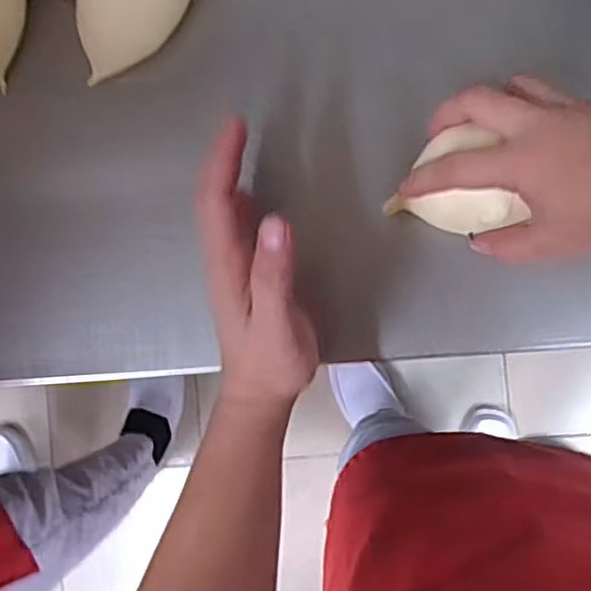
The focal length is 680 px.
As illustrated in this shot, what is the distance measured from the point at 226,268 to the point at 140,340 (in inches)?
5.54

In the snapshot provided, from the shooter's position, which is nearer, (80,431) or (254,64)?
(254,64)

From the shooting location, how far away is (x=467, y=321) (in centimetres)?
49.3

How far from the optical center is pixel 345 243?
0.494m

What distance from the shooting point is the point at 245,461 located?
39.8 centimetres

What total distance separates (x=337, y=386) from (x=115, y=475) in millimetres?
428

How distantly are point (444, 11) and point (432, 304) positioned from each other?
0.713 feet

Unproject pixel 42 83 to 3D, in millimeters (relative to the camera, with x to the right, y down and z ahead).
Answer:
(-190, -160, 530)

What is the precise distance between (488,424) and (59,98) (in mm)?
986

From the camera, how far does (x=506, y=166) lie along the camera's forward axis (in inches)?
15.58

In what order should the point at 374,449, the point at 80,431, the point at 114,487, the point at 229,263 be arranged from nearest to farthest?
the point at 229,263 → the point at 374,449 → the point at 114,487 → the point at 80,431

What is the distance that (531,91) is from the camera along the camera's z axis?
1.363ft

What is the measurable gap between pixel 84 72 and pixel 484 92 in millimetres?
297

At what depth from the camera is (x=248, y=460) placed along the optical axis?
1.309 feet

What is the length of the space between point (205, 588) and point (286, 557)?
0.927m

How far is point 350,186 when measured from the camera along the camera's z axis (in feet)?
1.618

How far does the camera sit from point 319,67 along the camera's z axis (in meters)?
0.504

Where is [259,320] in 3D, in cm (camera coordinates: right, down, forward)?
(-1.9, 1.4, 37.8)

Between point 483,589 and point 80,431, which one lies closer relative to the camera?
point 483,589

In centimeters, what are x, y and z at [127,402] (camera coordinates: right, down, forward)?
(-32.3, 20.6, 134.5)

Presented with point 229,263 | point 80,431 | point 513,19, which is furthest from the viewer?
point 80,431

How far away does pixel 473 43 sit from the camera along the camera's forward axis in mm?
496

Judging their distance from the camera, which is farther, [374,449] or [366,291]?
[374,449]
